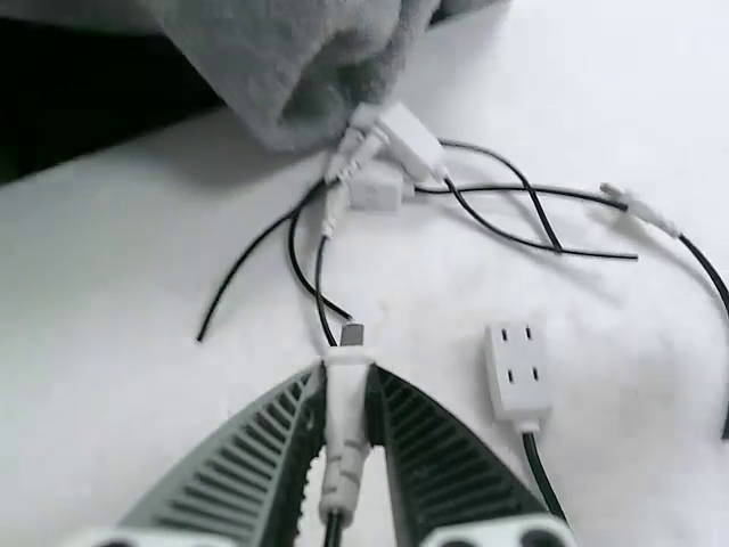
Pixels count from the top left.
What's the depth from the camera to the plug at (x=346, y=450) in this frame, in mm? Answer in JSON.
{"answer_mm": 120}

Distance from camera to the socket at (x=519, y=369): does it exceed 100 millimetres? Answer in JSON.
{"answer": true}

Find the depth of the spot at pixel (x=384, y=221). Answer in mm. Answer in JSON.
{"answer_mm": 292}

